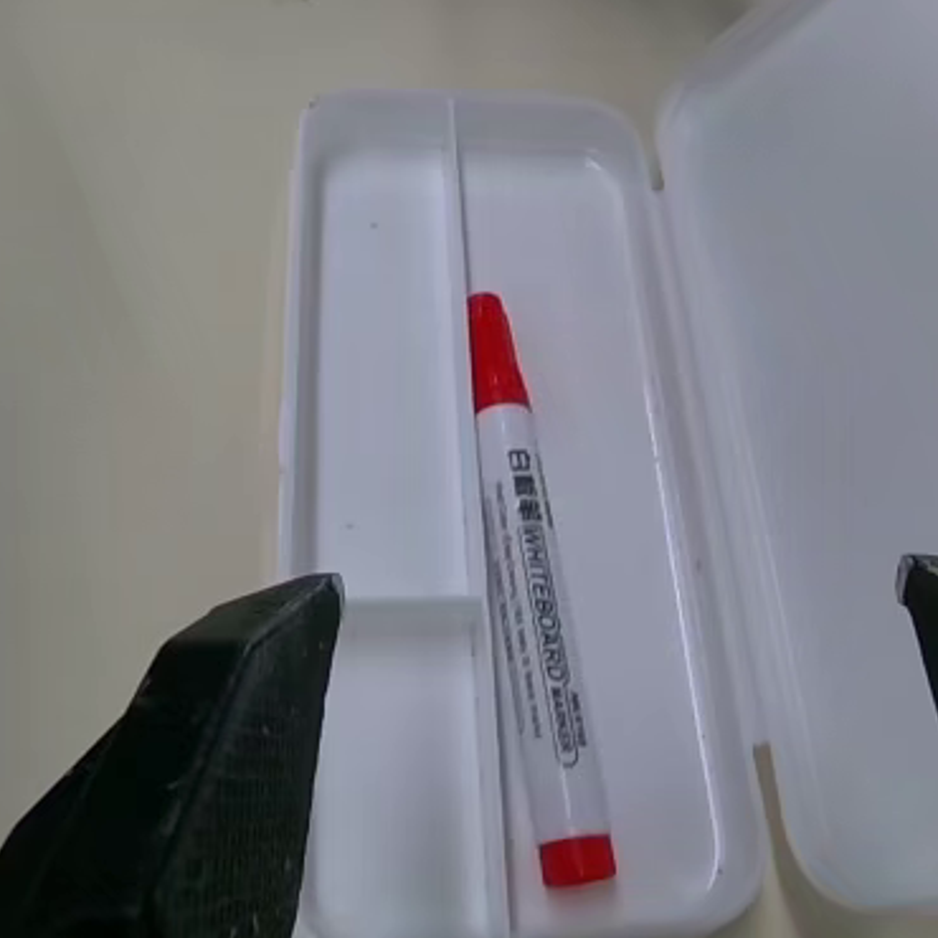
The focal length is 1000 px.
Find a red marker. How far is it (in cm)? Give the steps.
Pixel: (538, 665)
Opposite edges: (491, 597), (561, 584)
Size in the image = sqrt((561 - 491)^2 + (597 - 584)^2) = 71 px
Real size: about 1.4 cm
Distance from the camera = focal length * real size / size in the image = 1000 * 1.4 / 71 = 19.7 cm
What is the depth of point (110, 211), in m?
0.234
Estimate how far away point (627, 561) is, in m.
0.211
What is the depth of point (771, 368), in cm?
21.2
